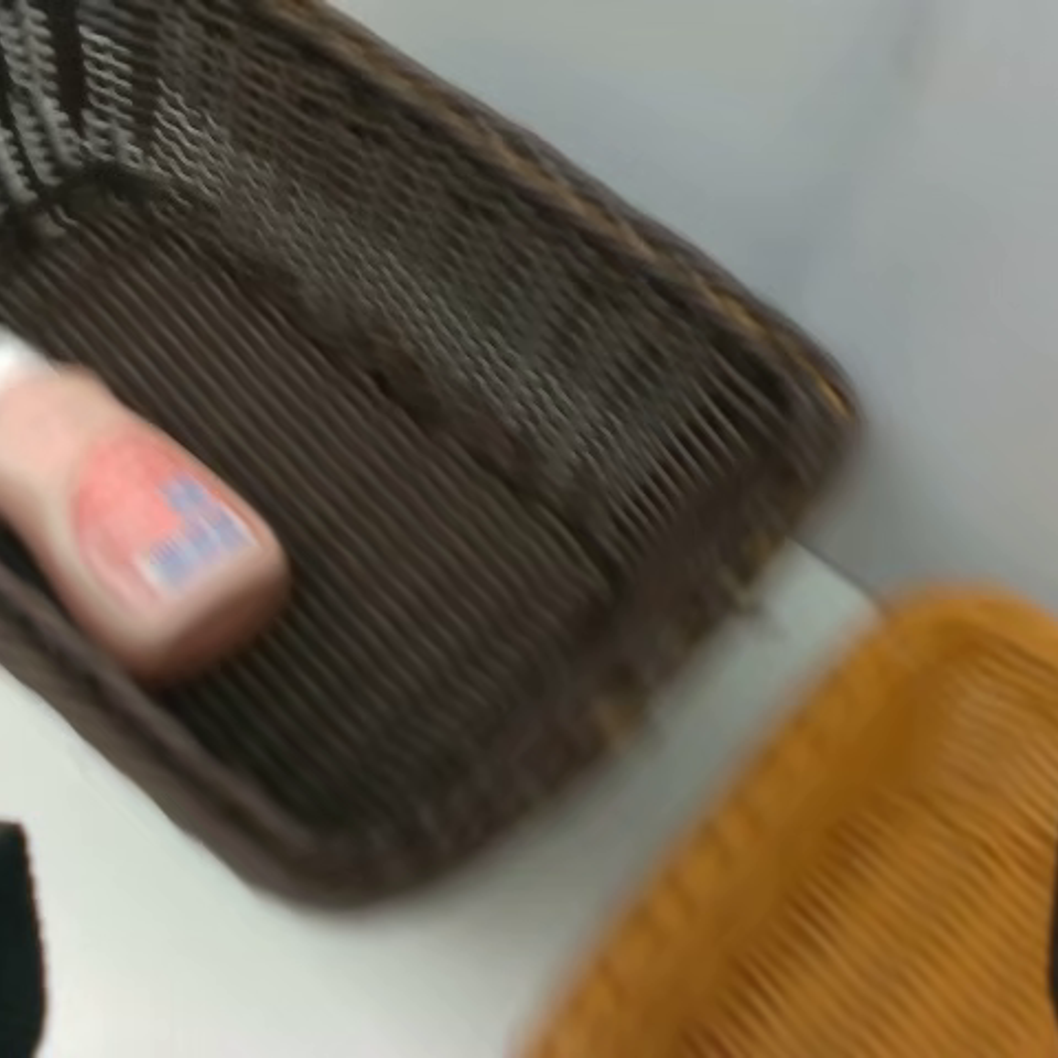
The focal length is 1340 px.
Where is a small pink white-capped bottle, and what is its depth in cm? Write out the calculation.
Pixel: (115, 516)
Endpoints: (38, 565), (163, 435)
Size in the image = sqrt((163 - 38)^2 + (565 - 435)^2) = 180 px
Real size: about 5.1 cm
Distance = focal length * real size / size in the image = 1340 * 5.1 / 180 = 38.0 cm
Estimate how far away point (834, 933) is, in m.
0.37
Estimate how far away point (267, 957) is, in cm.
35.3
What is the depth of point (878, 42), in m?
0.32
